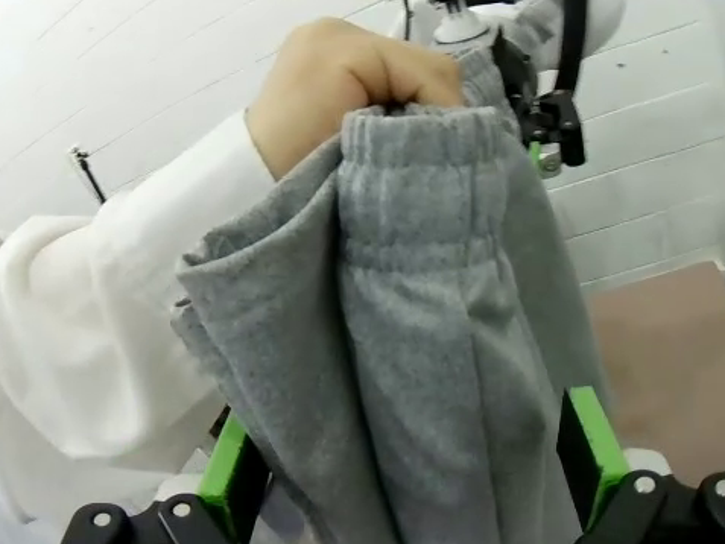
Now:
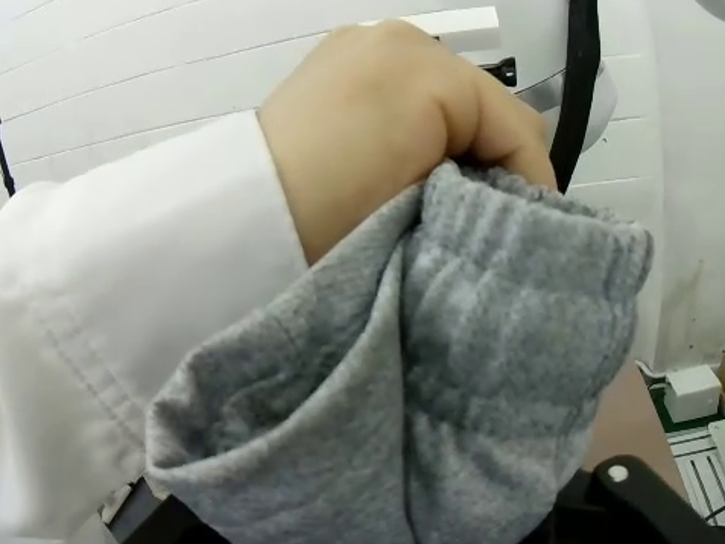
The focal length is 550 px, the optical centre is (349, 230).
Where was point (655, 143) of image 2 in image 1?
[715, 47]
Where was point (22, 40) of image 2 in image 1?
[91, 74]
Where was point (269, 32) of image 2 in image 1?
[324, 16]
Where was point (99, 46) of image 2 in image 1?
[167, 64]
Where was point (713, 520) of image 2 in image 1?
out of view
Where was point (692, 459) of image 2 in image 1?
out of view
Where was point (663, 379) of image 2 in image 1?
out of view
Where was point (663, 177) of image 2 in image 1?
out of view
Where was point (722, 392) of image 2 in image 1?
out of view
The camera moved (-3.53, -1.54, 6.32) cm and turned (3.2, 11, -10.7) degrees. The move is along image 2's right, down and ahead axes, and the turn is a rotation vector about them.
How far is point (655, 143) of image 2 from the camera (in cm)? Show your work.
Same point in image 1: (715, 47)
Lens distortion: too large to triangulate
Depth by eye ≈ 152.2 cm
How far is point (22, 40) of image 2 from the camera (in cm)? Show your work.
Same point in image 1: (91, 74)
Lens distortion: too large to triangulate
Depth by eye ≈ 173.6 cm
